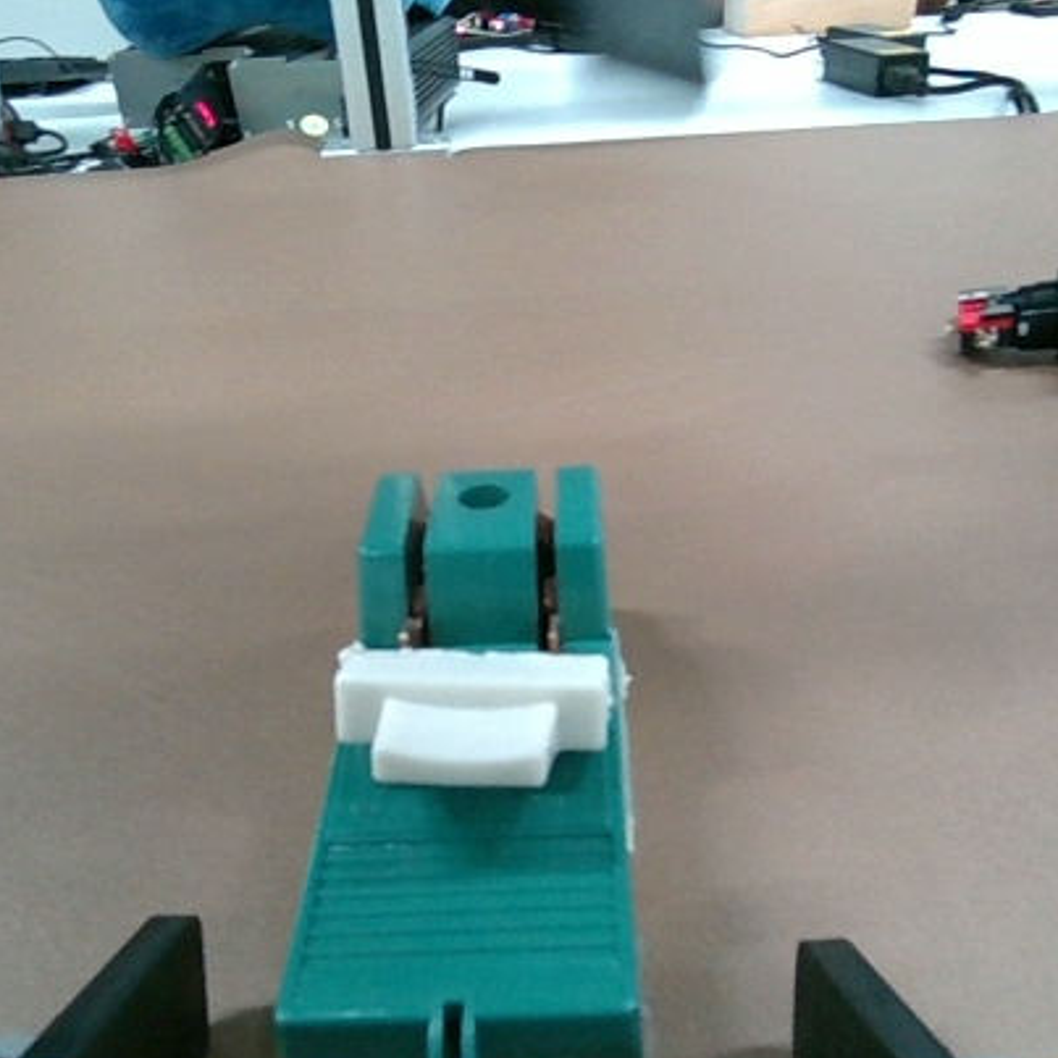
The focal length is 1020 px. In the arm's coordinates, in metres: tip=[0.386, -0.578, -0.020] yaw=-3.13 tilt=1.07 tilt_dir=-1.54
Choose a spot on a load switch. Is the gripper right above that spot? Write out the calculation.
Load switch: at (476, 859)
Spot straight below the gripper: (503, 981)
Error right in the image ≈ 0.001 m
Error up in the image ≈ -0.011 m (measured parallel to the ground, though from here the point appears above the landing spot)
Image right, in the arm's axes = (cos(yaw), sin(yaw)) = (cos(-3.13), sin(-3.13)) = (-1.000, -0.012)
Image up, in the arm's axes = (-sin(yaw), cos(yaw)) = (0.012, -1.000)
Move = error right × image right + error up × image up = 0.001 × (-1.000, -0.012) + (-0.011) × (0.012, -1.000) = (-0.001, 0.011) m
Goal = tip + move = (0.386, -0.578) + (-0.001, 0.011) = (0.385, -0.567) m
Length of the move = √((-0.001)² + 0.011²) = 0.011 m
Lined up (within 0.02 m)? 0.011 < 0.02, so yes
